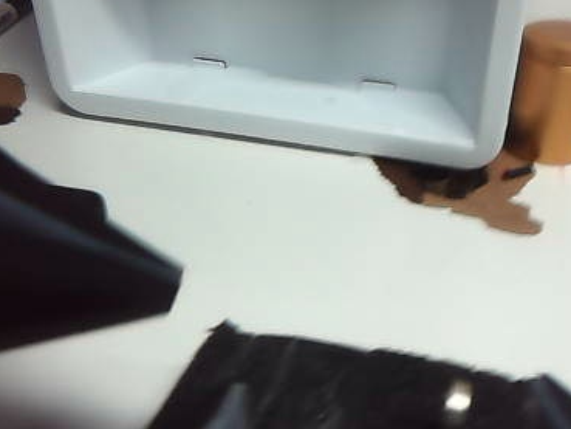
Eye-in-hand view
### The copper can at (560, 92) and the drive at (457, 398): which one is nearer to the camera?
Looks like the drive.

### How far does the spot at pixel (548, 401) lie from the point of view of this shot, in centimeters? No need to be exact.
10 centimeters, roughly.

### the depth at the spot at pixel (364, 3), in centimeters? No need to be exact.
Looks like 36 centimeters.

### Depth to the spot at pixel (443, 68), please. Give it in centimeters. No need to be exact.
The spot at pixel (443, 68) sits about 37 centimeters away.

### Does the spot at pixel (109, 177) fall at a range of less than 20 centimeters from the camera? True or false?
False

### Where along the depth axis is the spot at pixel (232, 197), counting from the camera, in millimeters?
Somewhere near 341 millimeters.

